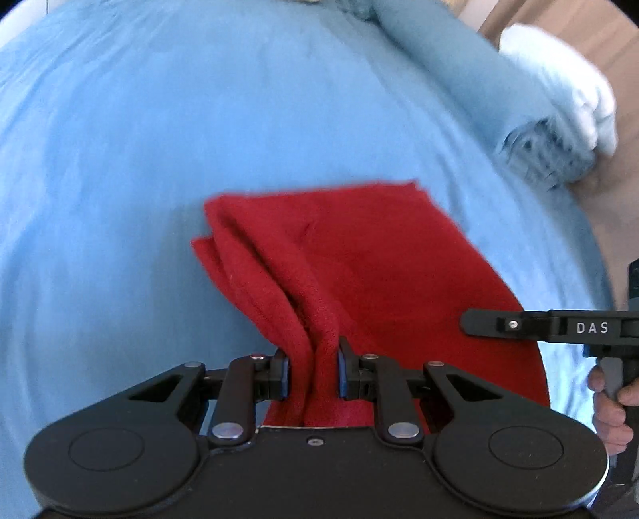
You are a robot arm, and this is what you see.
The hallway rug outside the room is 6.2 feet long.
Question: Give the 3D distance separating the spot at pixel <343, 213> and the rolled grey-blue blanket at <499, 92>. Measure in inches. Round it. Leave out the unit.
Answer: 21

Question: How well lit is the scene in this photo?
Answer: The scene is brightly and evenly lit.

Question: How far apart are the small red fleece cloth at <372, 255> and the light blue bed cover at <200, 139> in real space, point to point? Measure in inches. Round it. Leave out the unit.
Answer: 8

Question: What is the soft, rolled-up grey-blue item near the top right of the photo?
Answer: A rolled blanket

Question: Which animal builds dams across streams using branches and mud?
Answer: The beaver

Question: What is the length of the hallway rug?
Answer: 6.2 feet

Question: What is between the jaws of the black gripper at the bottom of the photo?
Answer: A red cloth is between the gripper's jaws.

